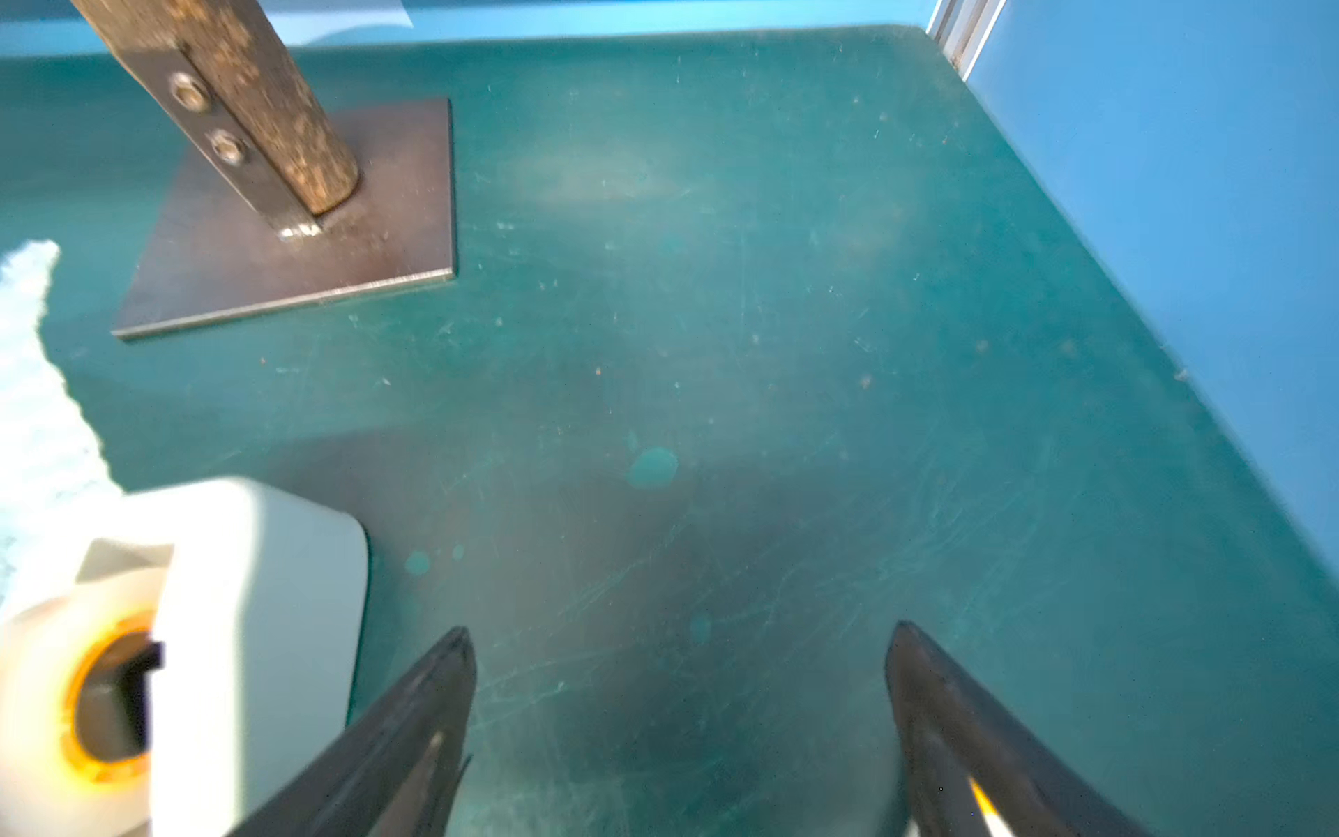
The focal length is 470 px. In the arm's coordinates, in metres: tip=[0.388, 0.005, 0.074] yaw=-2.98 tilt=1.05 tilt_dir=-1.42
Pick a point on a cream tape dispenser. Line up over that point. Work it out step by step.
Cream tape dispenser: at (254, 637)
Going straight down, the gripper lands at: (665, 692)
Offset right in the image ≈ -0.100 m
Offset up in the image ≈ 0.007 m
Image right, in the arm's axes = (cos(yaw), sin(yaw)) = (cos(-2.98), sin(-2.98)) = (-0.987, -0.161)
Image up, in the arm's axes = (-sin(yaw), cos(yaw)) = (0.161, -0.987)
Move = offset right × image right + offset up × image up = -0.100 × (-0.987, -0.161) + 0.007 × (0.161, -0.987) = (0.100, 0.009) m
Target = tip + move = (0.388, 0.005) + (0.100, 0.009) = (0.488, 0.014) m
Distance to move = √(0.100² + 0.009²) = 0.100 m
Already lined up (within 0.02 m)? 0.100 ≥ 0.02, so no
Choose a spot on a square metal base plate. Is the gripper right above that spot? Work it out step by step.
Square metal base plate: at (349, 247)
Going straight down, the gripper lands at: (665, 692)
Offset right in the image ≈ -0.160 m
Offset up in the image ≈ 0.177 m
Image right, in the arm's axes = (cos(yaw), sin(yaw)) = (cos(-2.98), sin(-2.98)) = (-0.987, -0.161)
Image up, in the arm's axes = (-sin(yaw), cos(yaw)) = (0.161, -0.987)
Move = offset right × image right + offset up × image up = -0.160 × (-0.987, -0.161) + 0.177 × (0.161, -0.987) = (0.186, -0.149) m
Target = tip + move = (0.388, 0.005) + (0.186, -0.149) = (0.574, -0.144) m
Distance to move = √(0.186² + (-0.149)²) = 0.238 m
Lined up (within 0.02 m)? 0.238 ≥ 0.02, so no
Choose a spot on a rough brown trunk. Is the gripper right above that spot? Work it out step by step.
Rough brown trunk: at (239, 93)
Going straight down, the gripper lands at: (665, 692)
Offset right in the image ≈ -0.176 m
Offset up in the image ≈ 0.189 m
Image right, in the arm's axes = (cos(yaw), sin(yaw)) = (cos(-2.98), sin(-2.98)) = (-0.987, -0.161)
Image up, in the arm's axes = (-sin(yaw), cos(yaw)) = (0.161, -0.987)
Move = offset right × image right + offset up × image up = -0.176 × (-0.987, -0.161) + 0.189 × (0.161, -0.987) = (0.204, -0.158) m
Target = tip + move = (0.388, 0.005) + (0.204, -0.158) = (0.592, -0.153) m
Distance to move = √(0.204² + (-0.158)²) = 0.258 m
Lined up (within 0.02 m)? 0.258 ≥ 0.02, so no
